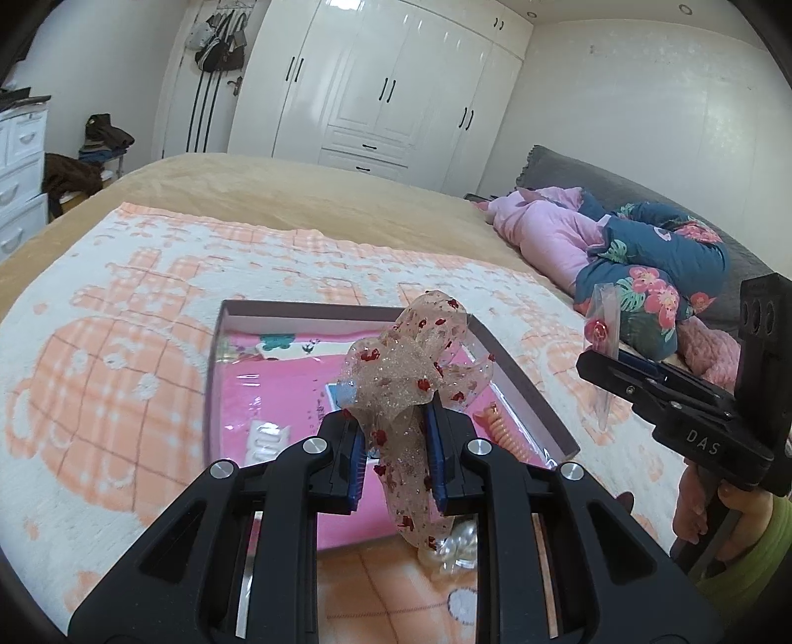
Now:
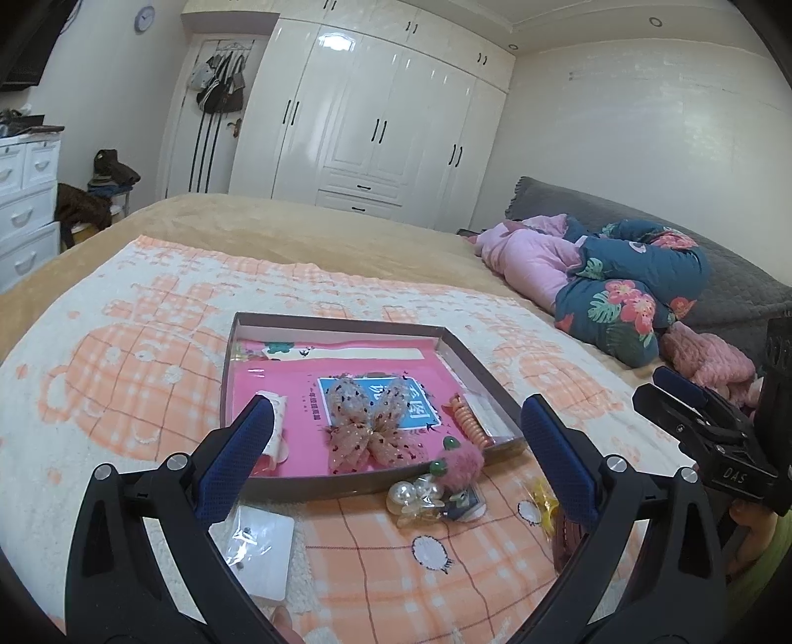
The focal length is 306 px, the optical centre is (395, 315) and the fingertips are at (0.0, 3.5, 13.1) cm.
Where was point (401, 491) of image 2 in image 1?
[438, 547]
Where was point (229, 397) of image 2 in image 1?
[216, 416]
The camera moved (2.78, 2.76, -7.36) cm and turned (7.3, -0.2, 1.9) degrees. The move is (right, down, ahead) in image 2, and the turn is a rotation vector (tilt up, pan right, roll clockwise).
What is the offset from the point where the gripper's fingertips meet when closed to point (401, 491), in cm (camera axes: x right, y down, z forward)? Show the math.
In image 1: (438, 547)
Lens distortion: too large to triangulate
Depth ≈ 20.1 cm
Right of the camera ≈ 0.4 cm
Down from the camera ≈ 13.1 cm
From the fingertips = (right, down, depth) − fingertips = (0.4, 13.1, 20.1) − (0.0, 3.5, 13.1) = (0.4, 9.6, 7.0) cm
Between the fingers? no
